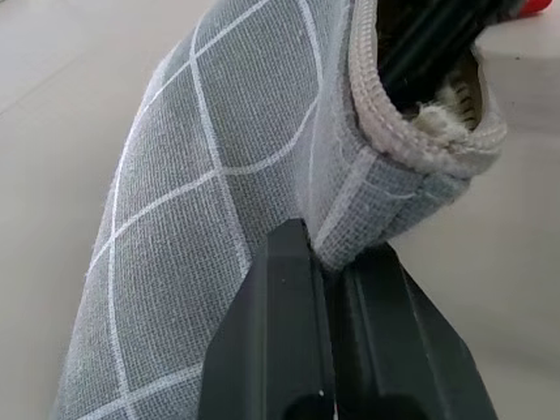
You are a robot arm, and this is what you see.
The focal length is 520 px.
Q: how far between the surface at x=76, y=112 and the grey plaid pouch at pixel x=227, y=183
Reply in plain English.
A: Roughly 6.3 inches.
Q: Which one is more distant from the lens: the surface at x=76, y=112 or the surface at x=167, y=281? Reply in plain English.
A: The surface at x=76, y=112, I'd say.
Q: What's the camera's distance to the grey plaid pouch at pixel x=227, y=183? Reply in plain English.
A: Roughly 4.8 inches from the viewpoint.
